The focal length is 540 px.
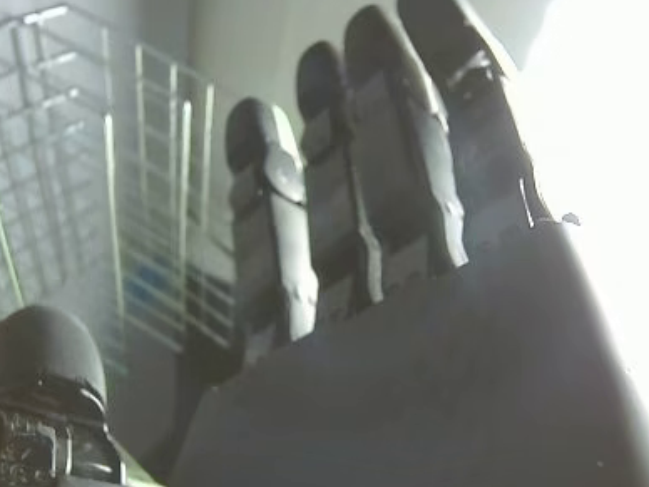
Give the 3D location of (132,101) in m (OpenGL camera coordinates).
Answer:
(-0.150, 0.112, -0.423)

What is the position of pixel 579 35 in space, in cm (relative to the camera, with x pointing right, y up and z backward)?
(17.2, 14.0, -35.7)

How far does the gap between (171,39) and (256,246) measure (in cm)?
37.1

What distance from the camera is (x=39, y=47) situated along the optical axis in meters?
0.336

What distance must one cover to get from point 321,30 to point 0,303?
325mm

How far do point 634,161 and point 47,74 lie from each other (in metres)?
0.419

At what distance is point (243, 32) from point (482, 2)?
19.3cm

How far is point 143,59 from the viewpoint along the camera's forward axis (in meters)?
0.408

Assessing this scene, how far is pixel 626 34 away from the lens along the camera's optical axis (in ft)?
1.140

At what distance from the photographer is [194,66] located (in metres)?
0.475

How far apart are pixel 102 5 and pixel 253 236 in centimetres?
31.8

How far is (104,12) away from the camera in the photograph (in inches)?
14.43

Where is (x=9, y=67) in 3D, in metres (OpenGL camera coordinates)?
(-0.191, 0.107, -0.326)

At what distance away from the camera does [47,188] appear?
1.304 feet

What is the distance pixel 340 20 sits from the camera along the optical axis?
410 millimetres

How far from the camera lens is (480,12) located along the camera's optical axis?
36.9cm

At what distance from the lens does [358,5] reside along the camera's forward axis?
398mm
